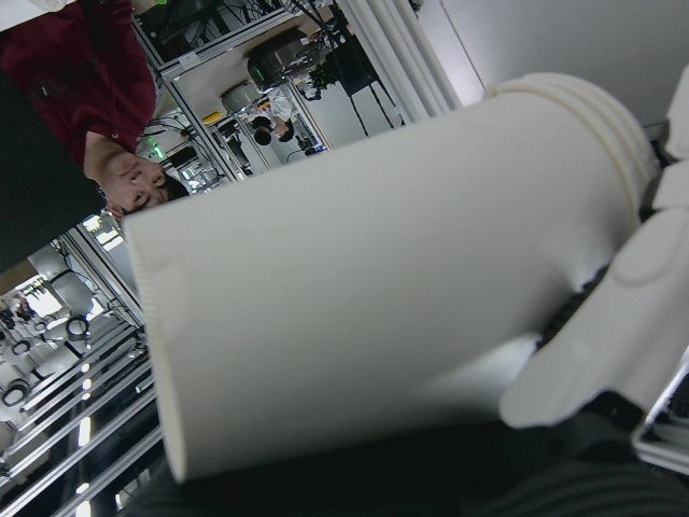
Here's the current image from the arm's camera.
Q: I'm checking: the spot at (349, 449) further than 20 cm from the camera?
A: no
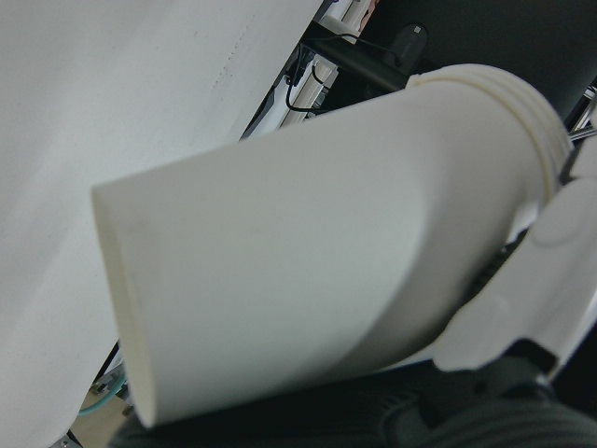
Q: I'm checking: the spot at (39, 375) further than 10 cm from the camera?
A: yes
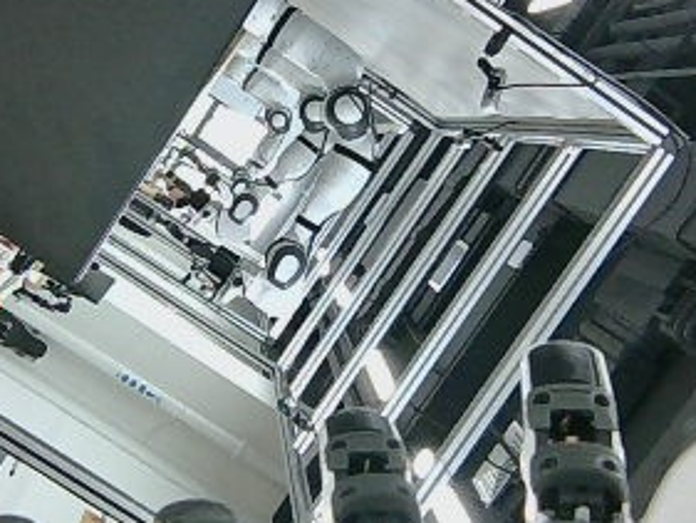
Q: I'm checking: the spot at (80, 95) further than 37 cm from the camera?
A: yes
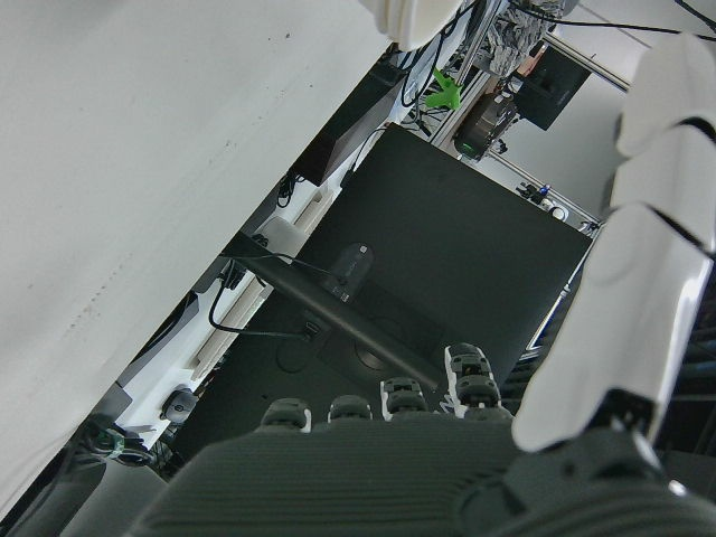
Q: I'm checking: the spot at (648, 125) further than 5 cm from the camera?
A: yes
